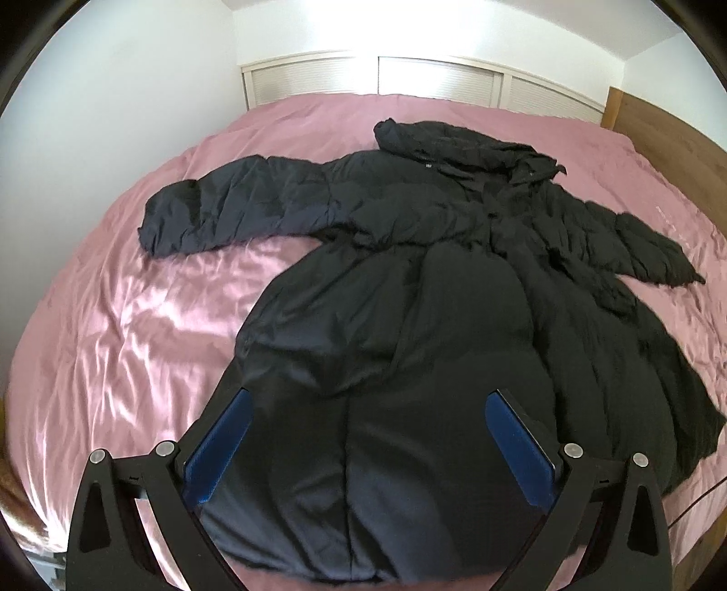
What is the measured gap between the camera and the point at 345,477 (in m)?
0.154

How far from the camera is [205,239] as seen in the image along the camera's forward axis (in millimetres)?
329

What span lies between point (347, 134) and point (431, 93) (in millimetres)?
944

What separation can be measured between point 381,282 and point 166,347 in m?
0.245

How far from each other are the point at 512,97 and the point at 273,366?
171.6cm

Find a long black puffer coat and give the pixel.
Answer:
(409,318)

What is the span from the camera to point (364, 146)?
2.008 ft

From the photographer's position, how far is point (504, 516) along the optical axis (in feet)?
0.401

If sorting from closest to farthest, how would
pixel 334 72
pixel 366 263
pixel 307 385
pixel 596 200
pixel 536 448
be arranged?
pixel 536 448 → pixel 307 385 → pixel 366 263 → pixel 596 200 → pixel 334 72

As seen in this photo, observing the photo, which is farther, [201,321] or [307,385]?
[201,321]

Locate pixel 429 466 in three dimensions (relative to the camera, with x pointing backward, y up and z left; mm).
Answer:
(-149, -96, -37)

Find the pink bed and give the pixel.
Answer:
(114, 328)

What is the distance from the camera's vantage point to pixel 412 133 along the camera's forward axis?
1.730ft

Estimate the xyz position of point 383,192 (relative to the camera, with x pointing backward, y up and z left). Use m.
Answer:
(-0.395, 0.175, -0.022)

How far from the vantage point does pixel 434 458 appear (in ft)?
0.498

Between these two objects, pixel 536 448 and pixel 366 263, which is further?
pixel 366 263

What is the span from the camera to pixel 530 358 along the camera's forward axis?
18.7 cm

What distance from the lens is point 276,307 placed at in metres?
0.237
